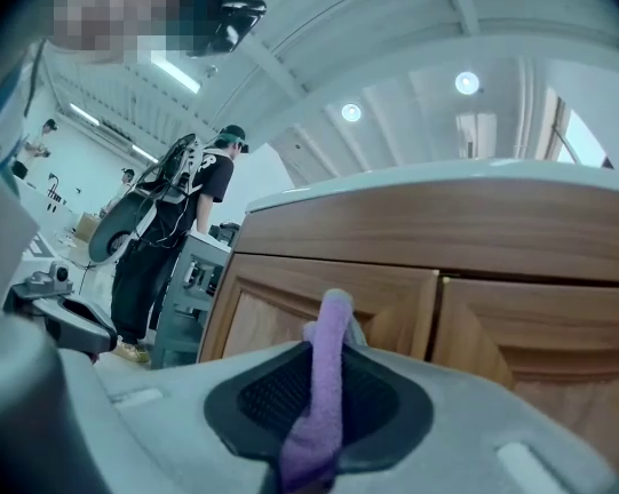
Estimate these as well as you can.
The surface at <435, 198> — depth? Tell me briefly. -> Approximately 108 millimeters.
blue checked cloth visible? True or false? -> False.
